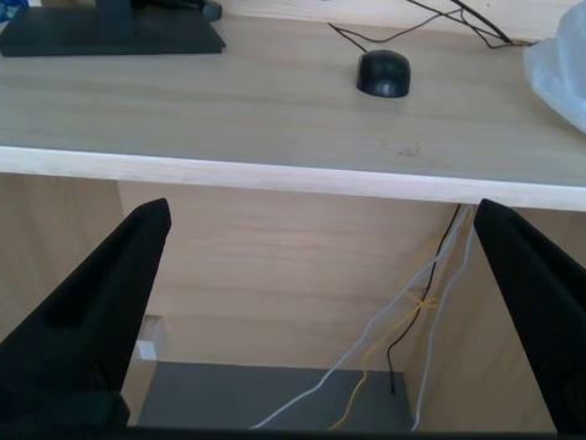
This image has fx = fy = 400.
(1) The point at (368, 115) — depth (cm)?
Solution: 33.3 centimeters
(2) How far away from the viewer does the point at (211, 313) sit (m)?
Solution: 1.015 meters
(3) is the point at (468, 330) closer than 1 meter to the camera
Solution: yes
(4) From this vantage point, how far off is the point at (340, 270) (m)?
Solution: 0.922 meters
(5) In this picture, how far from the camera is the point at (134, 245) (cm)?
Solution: 10.5 centimeters
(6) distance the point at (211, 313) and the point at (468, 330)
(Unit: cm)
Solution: 60.6 centimeters
